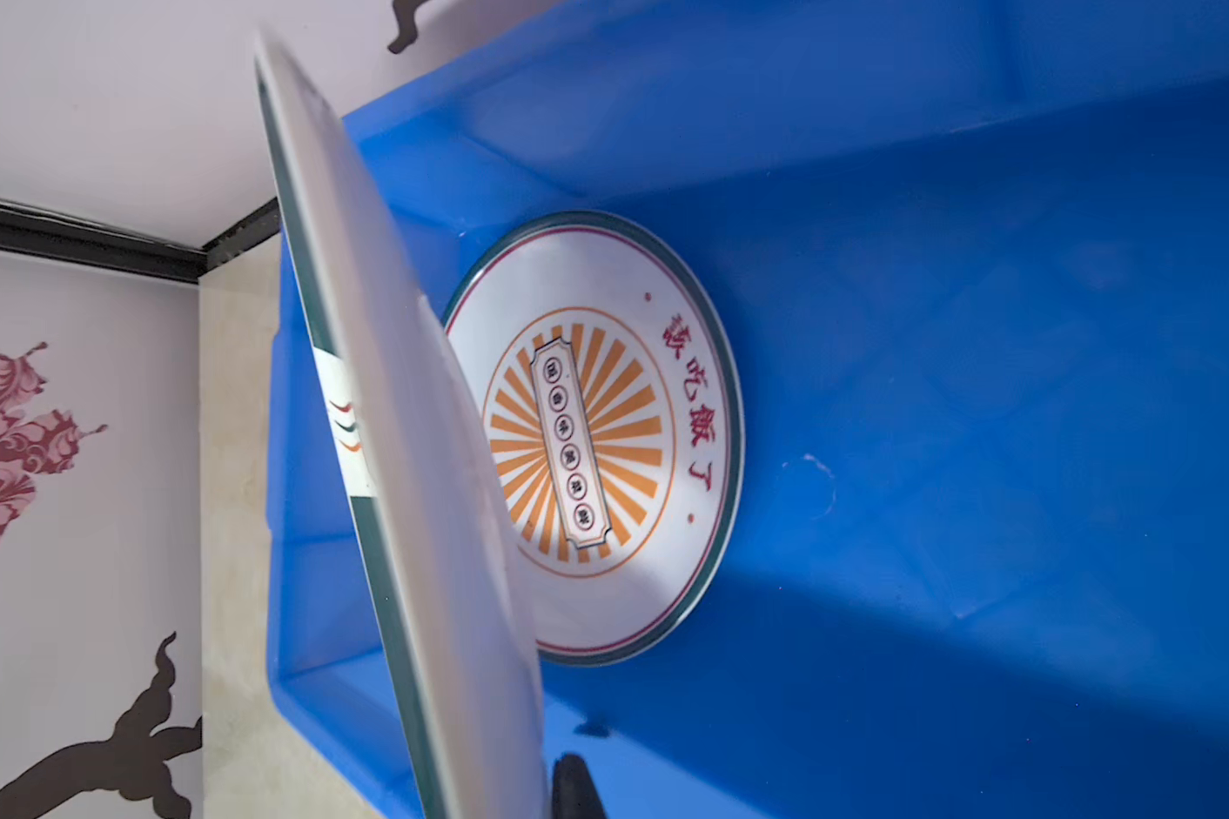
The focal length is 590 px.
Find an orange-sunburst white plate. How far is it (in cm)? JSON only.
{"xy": [586, 330], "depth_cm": 25.1}
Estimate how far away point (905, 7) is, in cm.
12.7
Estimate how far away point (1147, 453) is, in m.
0.14
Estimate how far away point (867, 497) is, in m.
0.19
